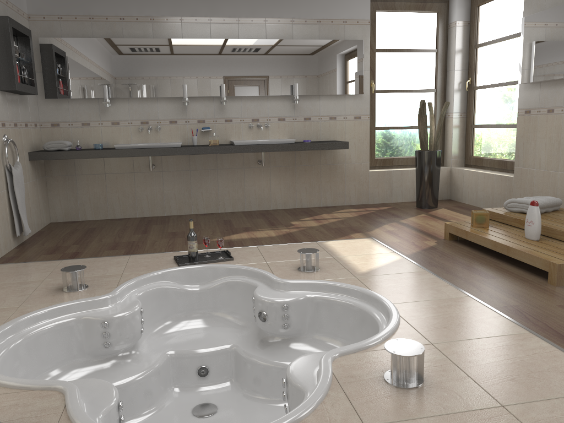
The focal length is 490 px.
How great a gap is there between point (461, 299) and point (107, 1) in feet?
14.8

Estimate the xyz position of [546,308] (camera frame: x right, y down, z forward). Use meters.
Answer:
(1.37, 0.50, 2.54)

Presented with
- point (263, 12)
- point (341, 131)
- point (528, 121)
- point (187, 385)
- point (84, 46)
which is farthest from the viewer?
point (341, 131)

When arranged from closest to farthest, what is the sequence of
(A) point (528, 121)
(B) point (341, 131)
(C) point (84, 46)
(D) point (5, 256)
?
(D) point (5, 256), (A) point (528, 121), (C) point (84, 46), (B) point (341, 131)

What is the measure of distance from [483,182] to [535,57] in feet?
4.85

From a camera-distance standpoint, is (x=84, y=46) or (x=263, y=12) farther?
(x=263, y=12)

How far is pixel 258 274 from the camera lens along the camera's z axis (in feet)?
10.7

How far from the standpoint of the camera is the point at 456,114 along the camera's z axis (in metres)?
5.98

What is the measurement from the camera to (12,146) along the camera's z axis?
4.26 meters

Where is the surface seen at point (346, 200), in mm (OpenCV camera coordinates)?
(780, -136, 5888)

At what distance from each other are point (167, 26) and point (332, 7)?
184 cm

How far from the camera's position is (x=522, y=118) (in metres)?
4.73

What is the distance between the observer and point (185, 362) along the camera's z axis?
303 cm

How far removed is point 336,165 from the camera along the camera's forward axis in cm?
579

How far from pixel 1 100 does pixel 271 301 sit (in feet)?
9.63

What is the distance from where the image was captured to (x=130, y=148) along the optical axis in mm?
4839

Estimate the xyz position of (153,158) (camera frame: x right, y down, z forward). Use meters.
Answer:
(-1.41, -0.59, 5.38)

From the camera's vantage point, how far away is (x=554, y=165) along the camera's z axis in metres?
4.36

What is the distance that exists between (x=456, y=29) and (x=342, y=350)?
4965 mm

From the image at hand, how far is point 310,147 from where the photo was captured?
5184 mm

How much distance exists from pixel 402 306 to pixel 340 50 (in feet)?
12.1

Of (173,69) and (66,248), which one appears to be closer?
(66,248)

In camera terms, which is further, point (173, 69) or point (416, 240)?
point (173, 69)
